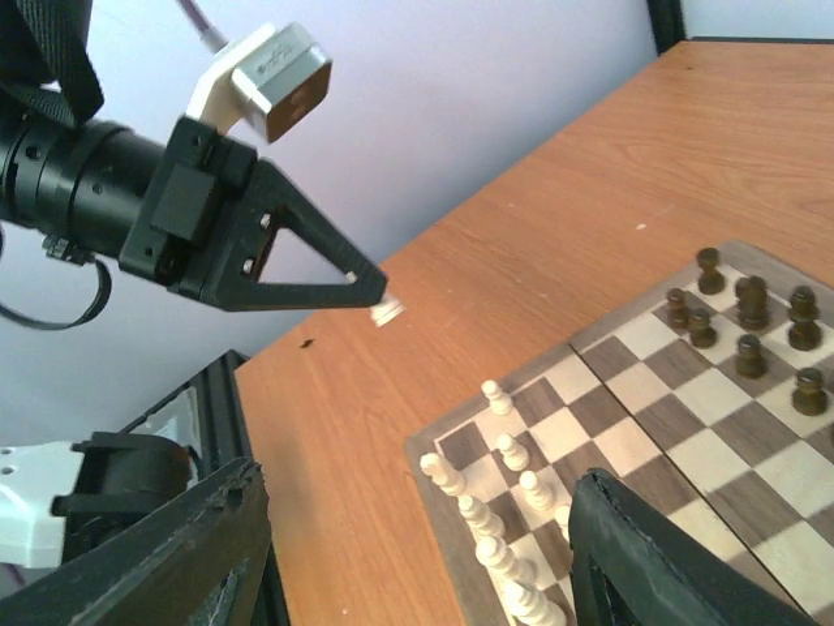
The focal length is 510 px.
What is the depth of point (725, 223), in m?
0.414
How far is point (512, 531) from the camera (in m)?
0.299
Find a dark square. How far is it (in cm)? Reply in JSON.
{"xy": [537, 401], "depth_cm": 35.2}
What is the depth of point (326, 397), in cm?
50.1
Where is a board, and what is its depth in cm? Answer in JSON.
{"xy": [623, 398], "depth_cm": 32.2}
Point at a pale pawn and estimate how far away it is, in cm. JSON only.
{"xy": [435, 466], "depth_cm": 31.5}
